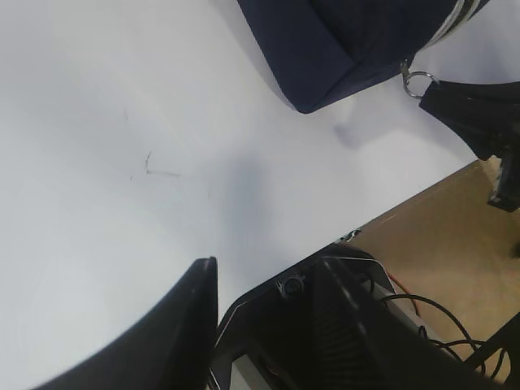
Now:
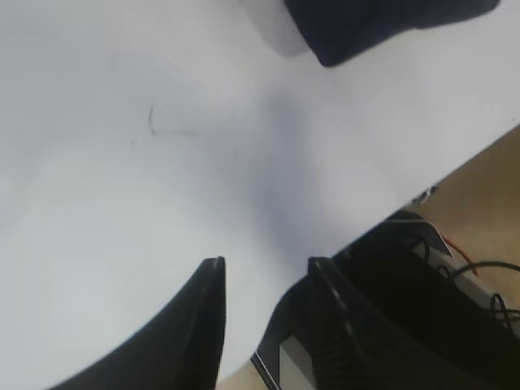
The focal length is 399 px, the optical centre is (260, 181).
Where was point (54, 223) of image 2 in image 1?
[63, 235]
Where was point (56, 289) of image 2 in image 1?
[58, 287]
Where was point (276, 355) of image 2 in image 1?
[228, 371]
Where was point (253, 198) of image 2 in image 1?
[219, 229]
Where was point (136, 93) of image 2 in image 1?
[138, 141]
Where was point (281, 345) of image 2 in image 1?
[234, 363]
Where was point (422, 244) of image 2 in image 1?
[368, 280]
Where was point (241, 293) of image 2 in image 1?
hidden
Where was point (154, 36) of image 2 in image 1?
[157, 100]
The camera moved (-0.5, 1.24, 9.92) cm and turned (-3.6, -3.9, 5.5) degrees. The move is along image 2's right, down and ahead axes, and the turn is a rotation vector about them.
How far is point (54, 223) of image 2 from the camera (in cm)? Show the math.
In image 1: (63, 235)
Lens distortion: small
With the camera's turn undone = (63, 235) rotated by (3.6, 3.9, -5.5) degrees = (102, 225)
Disparity in x = 102 - 54 = 48 px
Pixels from centre = 102 - 260 = -158 px
Depth = (focal length × move right - pixels from centre × move ahead) / disparity = (399 × (-0.5) - (-158) × 9.92) / 48 = (-199.5 - (-1567.36)) / 48 = 1367.86 / 48 = 28.5 cm
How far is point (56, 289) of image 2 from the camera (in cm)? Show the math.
In image 1: (58, 287)
Lens distortion: small
With the camera's turn undone = (58, 287) rotated by (3.6, 3.9, -5.5) degrees = (103, 274)
Disparity in x = 103 - 56 = 47 px
Pixels from centre = 103 - 260 = -157 px
Depth = (focal length × move right - pixels from centre × move ahead) / disparity = (399 × (-0.5) - (-157) × 9.92) / 47 = (-199.5 - (-1557.44)) / 47 = 1357.94 / 47 = 28.9 cm
